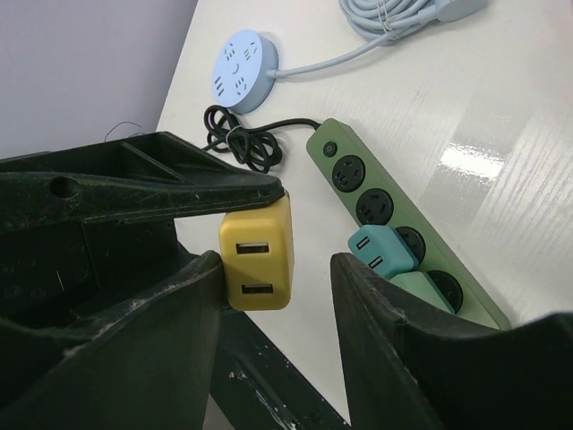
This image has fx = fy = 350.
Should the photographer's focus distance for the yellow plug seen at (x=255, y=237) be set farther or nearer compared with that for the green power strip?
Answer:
Nearer
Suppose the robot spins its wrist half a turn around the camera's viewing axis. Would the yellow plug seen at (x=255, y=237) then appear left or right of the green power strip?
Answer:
Right
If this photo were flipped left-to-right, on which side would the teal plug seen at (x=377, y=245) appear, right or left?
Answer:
Left
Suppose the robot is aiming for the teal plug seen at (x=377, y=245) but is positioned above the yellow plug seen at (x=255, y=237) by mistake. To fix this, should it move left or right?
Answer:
Right
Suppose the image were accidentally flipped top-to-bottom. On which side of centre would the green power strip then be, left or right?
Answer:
Right
